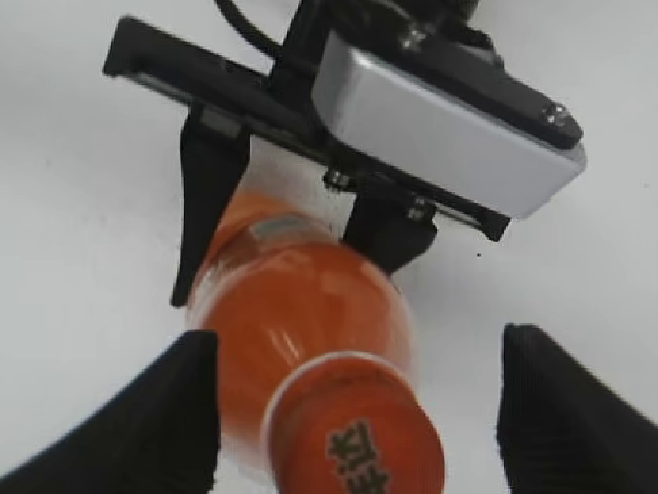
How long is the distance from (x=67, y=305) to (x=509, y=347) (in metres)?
0.260

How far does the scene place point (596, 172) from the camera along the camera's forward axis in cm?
37.2

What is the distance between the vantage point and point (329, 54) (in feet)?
0.519

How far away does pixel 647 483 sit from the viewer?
71mm

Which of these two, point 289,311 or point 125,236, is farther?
point 125,236

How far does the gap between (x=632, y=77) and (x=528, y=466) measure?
1.074 feet

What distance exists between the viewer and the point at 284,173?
336 mm

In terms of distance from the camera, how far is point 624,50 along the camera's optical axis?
0.365m

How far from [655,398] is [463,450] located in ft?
0.417

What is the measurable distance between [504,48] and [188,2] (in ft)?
0.536

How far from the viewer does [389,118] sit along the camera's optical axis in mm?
155

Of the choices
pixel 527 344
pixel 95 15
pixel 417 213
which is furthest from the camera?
pixel 95 15

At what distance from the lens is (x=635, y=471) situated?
7.3cm

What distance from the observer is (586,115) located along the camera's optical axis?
0.366 m

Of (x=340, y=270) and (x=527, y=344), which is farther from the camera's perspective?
(x=340, y=270)

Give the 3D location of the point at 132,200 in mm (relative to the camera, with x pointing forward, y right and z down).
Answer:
(321, -93, -22)

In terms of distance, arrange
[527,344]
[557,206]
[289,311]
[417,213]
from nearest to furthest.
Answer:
[527,344] → [289,311] → [417,213] → [557,206]

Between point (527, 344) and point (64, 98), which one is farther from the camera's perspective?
point (64, 98)

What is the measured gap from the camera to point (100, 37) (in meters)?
0.308

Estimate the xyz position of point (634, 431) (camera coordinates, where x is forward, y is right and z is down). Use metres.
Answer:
(0.082, 0.038, 0.023)

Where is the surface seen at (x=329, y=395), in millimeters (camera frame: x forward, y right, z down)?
(111, 0, 25)

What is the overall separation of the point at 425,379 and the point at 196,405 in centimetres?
27.8

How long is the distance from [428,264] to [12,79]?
217mm
